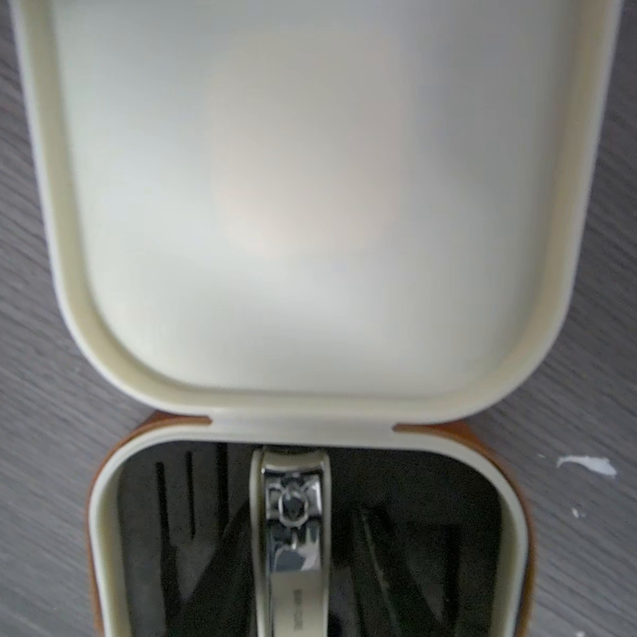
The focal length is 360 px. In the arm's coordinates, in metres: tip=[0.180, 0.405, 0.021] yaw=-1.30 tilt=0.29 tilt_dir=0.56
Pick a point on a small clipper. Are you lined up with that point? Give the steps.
Small clipper: pixel (290, 479)
Going straight down, the gripper lands at: (321, 523)
Offset right in the image ≈ -0.006 m
Offset up in the image ≈ 0.019 m
Image right, in the arm's axes = (cos(yaw), sin(yaw)) = (cos(-1.30), sin(-1.30)) = (0.267, -0.964)
Image up, in the arm's axes = (-sin(yaw), cos(yaw)) = (0.964, 0.267)
Move = offset right × image right + offset up × image up = -0.006 × (0.267, -0.964) + 0.019 × (0.964, 0.267) = (0.017, 0.011) m
Goal = tip + move = (0.180, 0.405) + (0.017, 0.011) = (0.197, 0.416) m
Length of the move = √(0.017² + 0.011²) = 0.02025 m
Lined up (within 0.02 m)? 0.02025 ≥ 0.02, so no
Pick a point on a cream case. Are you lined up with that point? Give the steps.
Cream case: pixel (315, 175)
Going straight down, the gripper lands at: (321, 523)
Offset right in the image ≈ -0.002 m
Offset up in the image ≈ 0.080 m
Image right, in the arm's axes = (cos(yaw), sin(yaw)) = (cos(-1.30), sin(-1.30)) = (0.267, -0.964)
Image up, in the arm's axes = (-sin(yaw), cos(yaw)) = (0.964, 0.267)
Move = offset right × image right + offset up × image up = -0.002 × (0.267, -0.964) + 0.080 × (0.964, 0.267) = (0.077, 0.023) m
Goal = tip + move = (0.180, 0.405) + (0.077, 0.023) = (0.257, 0.428) m
Length of the move = √(0.077² + 0.023²) = 0.080 m
Lined up (within 0.02 m)? 0.080 ≥ 0.02, so no
